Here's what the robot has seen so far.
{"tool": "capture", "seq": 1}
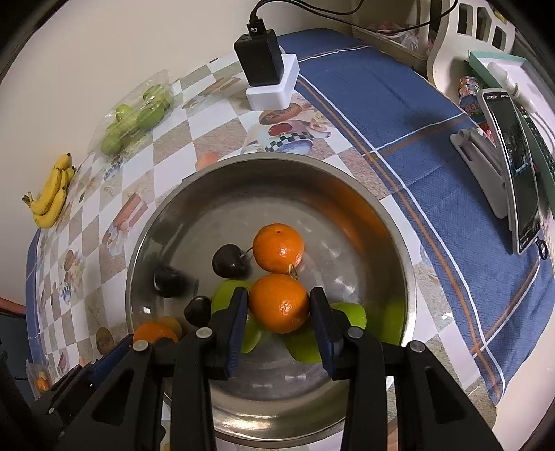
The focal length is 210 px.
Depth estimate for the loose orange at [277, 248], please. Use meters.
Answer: Close to 0.143 m.
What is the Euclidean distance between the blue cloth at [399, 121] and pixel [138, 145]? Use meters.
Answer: Somewhere around 0.384 m.
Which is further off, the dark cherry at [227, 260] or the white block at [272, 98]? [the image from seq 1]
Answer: The white block, it's more distant.
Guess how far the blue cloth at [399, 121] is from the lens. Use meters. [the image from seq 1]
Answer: The depth is 0.187 m.
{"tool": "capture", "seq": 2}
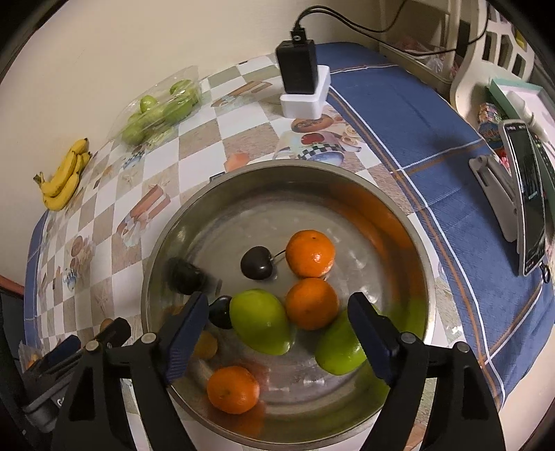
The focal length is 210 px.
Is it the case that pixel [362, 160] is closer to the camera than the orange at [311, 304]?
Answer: No.
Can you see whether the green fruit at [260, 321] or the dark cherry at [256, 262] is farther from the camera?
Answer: The dark cherry, by depth.
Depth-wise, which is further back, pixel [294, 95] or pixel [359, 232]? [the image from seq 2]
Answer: Pixel [294, 95] is the farther one.
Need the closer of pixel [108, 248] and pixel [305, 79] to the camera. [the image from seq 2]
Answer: Pixel [305, 79], by the look of it.
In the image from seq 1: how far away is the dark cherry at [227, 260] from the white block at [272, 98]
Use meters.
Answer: That's roughly 0.193 m.
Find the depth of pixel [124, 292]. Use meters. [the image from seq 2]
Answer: The camera is 0.206 m from pixel [124, 292].
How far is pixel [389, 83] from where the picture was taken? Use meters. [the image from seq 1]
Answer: Pixel [389, 83] sits about 0.208 m away.
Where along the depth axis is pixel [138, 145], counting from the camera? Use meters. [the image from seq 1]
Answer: Roughly 0.279 m.
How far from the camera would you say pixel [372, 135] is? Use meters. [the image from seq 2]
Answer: It's 0.209 m away.
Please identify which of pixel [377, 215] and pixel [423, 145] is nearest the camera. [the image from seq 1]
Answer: Closer: pixel [377, 215]
